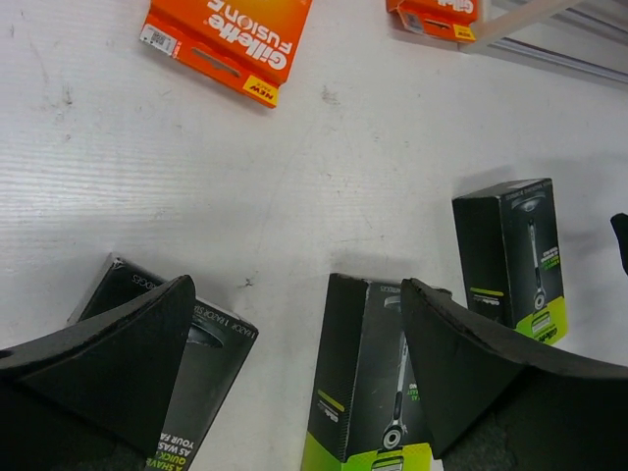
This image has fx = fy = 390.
Rotate the picture 270 degrees clockwise. Does the black-and-lime pack at pixel <506, 231> end up above or below the orange pack at pixel <240, 43>? above
If x runs from the photo's left edge rightward, is the orange pack at pixel <240, 43>'s x minus the black-and-lime pack at pixel <506, 231>'s x positive? no
Suppose the image is mirrored top-to-bottom; is the black-and-lime pack at pixel <506, 231> then positioned lower in it than the orange pack at pixel <240, 43>? no
